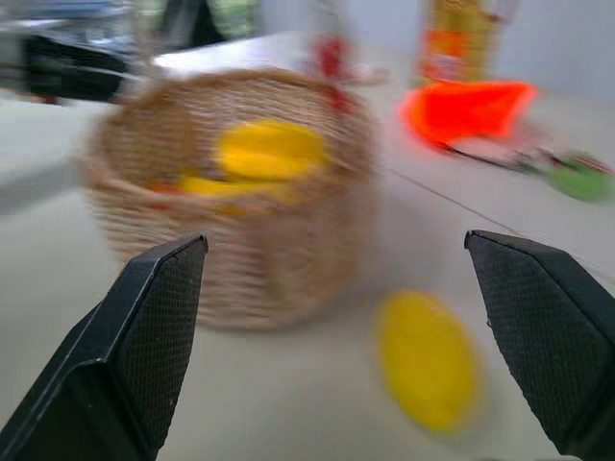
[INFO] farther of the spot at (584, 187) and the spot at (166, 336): the spot at (584, 187)
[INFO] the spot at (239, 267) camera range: 18.7 cm
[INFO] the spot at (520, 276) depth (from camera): 7.8 cm
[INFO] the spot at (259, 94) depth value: 31.9 cm
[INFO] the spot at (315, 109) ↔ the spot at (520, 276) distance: 25.5 cm
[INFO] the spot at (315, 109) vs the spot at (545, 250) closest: the spot at (545, 250)
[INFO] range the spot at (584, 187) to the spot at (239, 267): 35.4 cm
